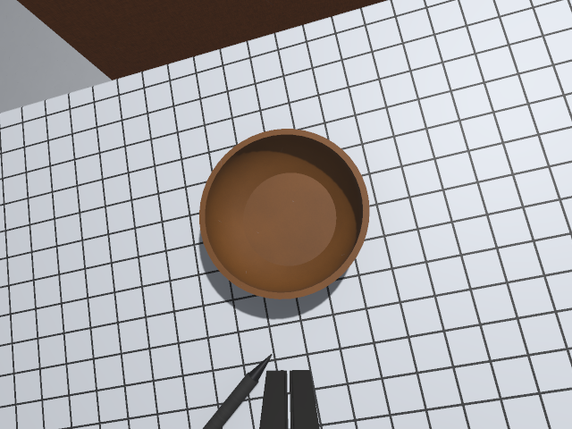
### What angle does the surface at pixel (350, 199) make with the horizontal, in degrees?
52°

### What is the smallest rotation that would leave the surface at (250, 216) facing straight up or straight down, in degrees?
0°

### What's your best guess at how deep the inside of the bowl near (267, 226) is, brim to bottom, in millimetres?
30 mm

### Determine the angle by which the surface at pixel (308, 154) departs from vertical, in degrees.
36°

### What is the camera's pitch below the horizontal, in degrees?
76°

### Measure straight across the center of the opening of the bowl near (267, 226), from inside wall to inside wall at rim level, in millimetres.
107 mm

